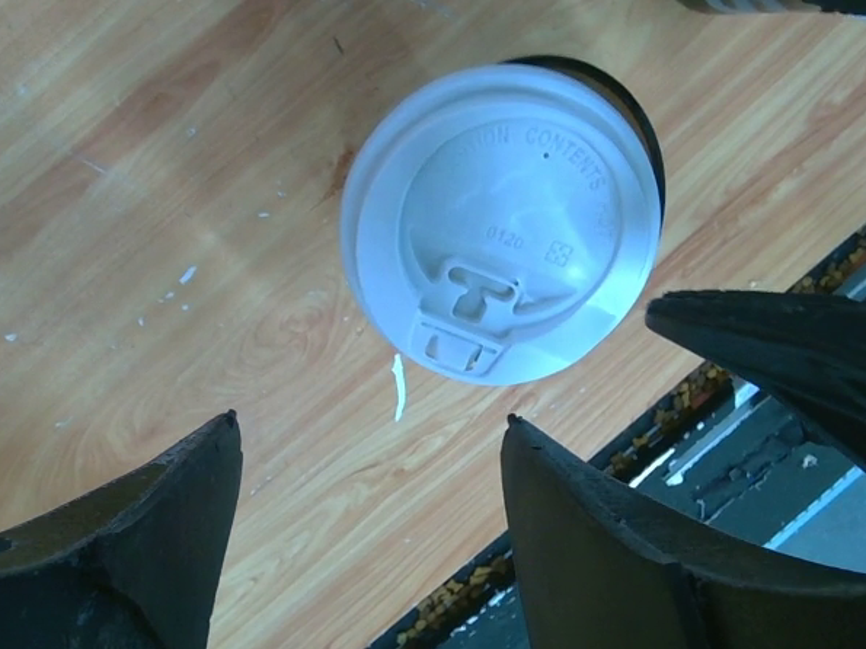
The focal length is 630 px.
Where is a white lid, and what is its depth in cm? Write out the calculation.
Pixel: (499, 217)
Edges: (386, 336), (614, 108)
Size in pixels = √((614 - 386)² + (336 - 108)²) = 322 px
Real size ≈ 8.4 cm
Depth = focal length · real size / size in pixels = 630 · 8.4 / 322 = 16.4 cm
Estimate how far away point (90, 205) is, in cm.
23.2
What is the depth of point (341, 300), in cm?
27.2
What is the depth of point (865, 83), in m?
0.312
